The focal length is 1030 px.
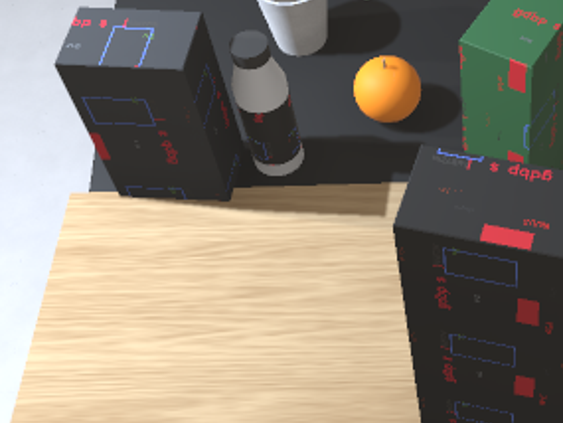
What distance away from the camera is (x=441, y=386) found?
0.659 meters

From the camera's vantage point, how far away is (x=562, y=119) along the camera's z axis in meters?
0.770

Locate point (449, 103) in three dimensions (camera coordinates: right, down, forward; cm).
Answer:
(15.3, -9.9, 93.5)

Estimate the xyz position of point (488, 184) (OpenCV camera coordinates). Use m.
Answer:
(0.108, -0.014, 0.529)

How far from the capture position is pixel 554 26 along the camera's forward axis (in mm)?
677

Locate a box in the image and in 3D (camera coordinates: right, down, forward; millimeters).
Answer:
(542, 54), at (172, -105, 665)

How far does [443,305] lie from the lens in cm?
57.4

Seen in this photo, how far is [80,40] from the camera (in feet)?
2.661

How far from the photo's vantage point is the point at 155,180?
0.902 metres

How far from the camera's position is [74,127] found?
196.3 cm

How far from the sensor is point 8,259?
1810 mm
